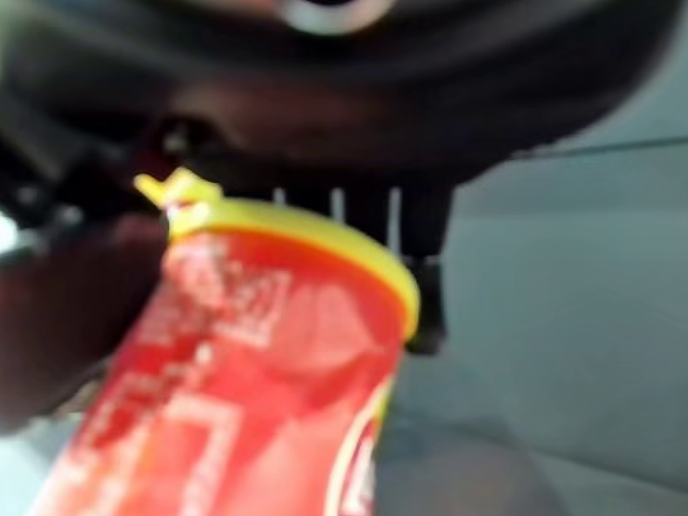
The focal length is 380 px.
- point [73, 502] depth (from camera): 3.0 inches
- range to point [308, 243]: 3.7 inches
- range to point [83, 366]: 3.8 inches
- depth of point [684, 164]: 8.9 inches
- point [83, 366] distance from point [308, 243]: 2.5 inches
